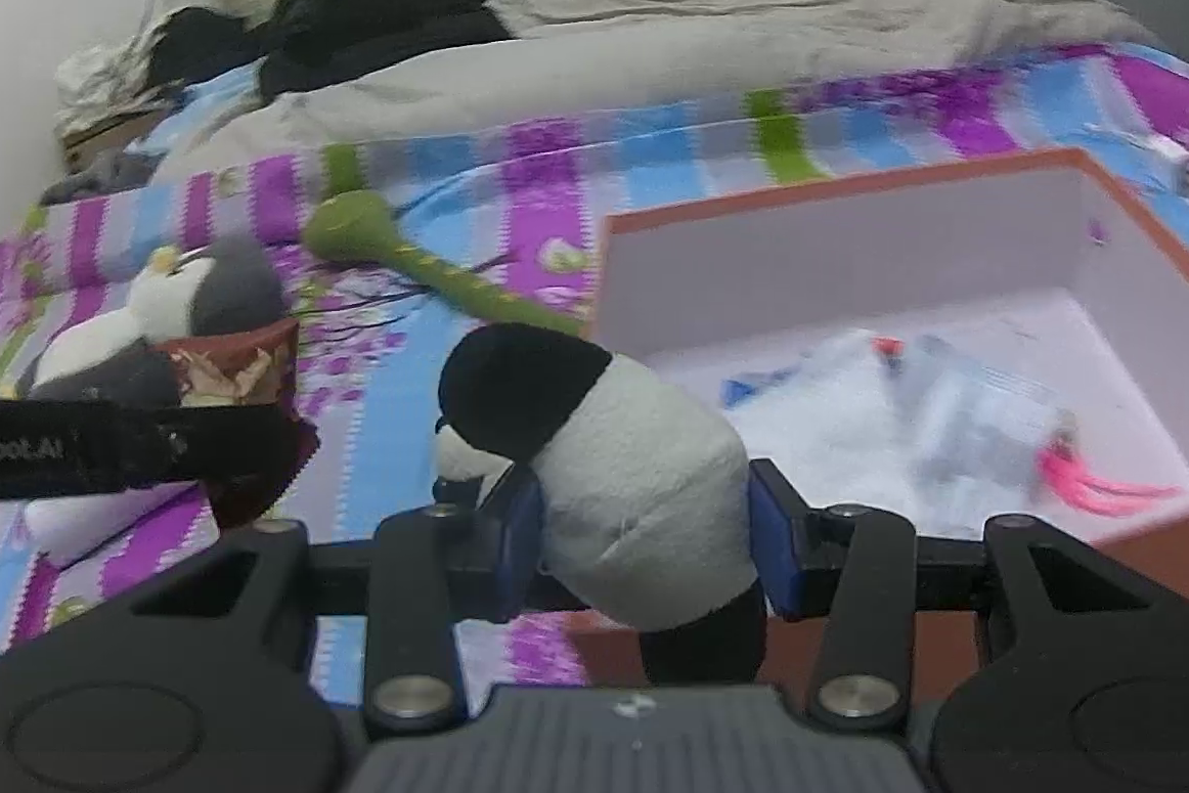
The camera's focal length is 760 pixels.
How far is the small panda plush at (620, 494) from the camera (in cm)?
14.7
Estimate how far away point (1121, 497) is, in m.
0.36
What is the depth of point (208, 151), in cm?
88.4
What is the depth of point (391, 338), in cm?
63.7
